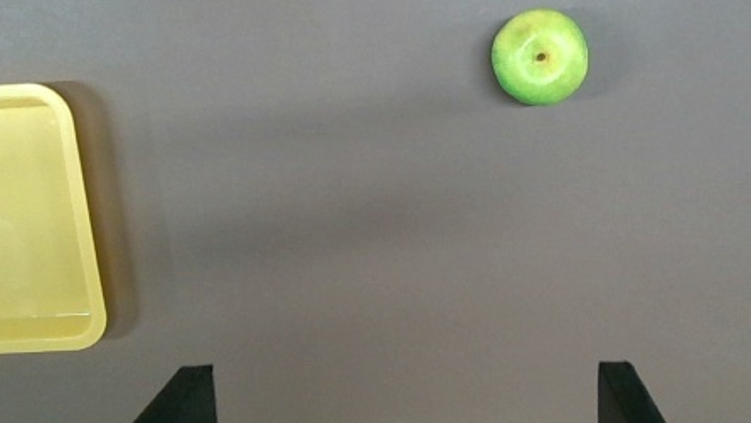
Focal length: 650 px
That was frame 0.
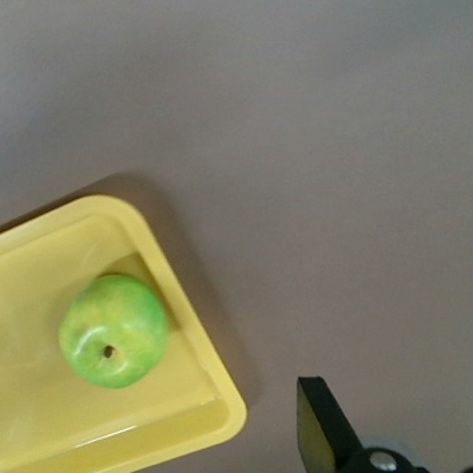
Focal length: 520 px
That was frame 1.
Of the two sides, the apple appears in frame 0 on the right.
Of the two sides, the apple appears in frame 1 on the left.
